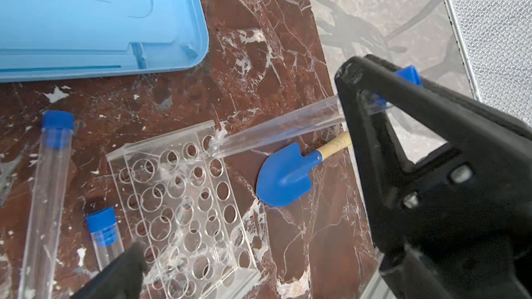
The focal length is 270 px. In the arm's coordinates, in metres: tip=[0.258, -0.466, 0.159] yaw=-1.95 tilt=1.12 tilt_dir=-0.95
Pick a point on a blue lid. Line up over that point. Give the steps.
Blue lid: at (102, 220)
Where the gripper would land: (109, 251)
Offset right in the picture ≈ -0.013 m
Offset up in the picture ≈ 0.019 m
Picture right, in the arm's axes = (cos(yaw), sin(yaw)) = (cos(-1.95), sin(-1.95)) = (-0.370, -0.929)
Picture up, in the arm's axes = (-sin(yaw), cos(yaw)) = (0.929, -0.370)
Move = offset right × picture right + offset up × picture up = -0.013 × (-0.370, -0.929) + 0.019 × (0.929, -0.370) = (0.022, 0.005) m
New position = tip + move = (0.258, -0.466) + (0.022, 0.005) = (0.280, -0.461) m
Distance to move = √(0.022² + 0.005²) = 0.023 m
Already lined up (within 0.02 m)? 0.023 ≥ 0.02, so no
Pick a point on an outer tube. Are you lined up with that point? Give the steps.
Outer tube: at (49, 187)
Where the gripper would land: (109, 251)
Offset right in the picture ≈ -0.041 m
Offset up in the picture ≈ 0.036 m
Picture right, in the arm's axes = (cos(yaw), sin(yaw)) = (cos(-1.95), sin(-1.95)) = (-0.370, -0.929)
Picture up, in the arm's axes = (-sin(yaw), cos(yaw)) = (0.929, -0.370)
Move = offset right × picture right + offset up × picture up = -0.041 × (-0.370, -0.929) + 0.036 × (0.929, -0.370) = (0.049, 0.025) m
New position = tip + move = (0.258, -0.466) + (0.049, 0.025) = (0.307, -0.441) m
Distance to move = √(0.049² + 0.025²) = 0.055 m
Lined up (within 0.02 m)? 0.055 ≥ 0.02, so no
